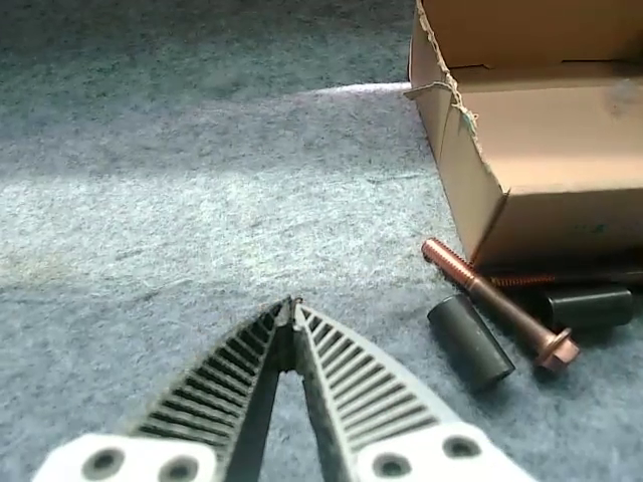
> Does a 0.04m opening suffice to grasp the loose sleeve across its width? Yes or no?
Yes
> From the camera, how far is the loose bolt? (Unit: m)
Approximately 0.185m.
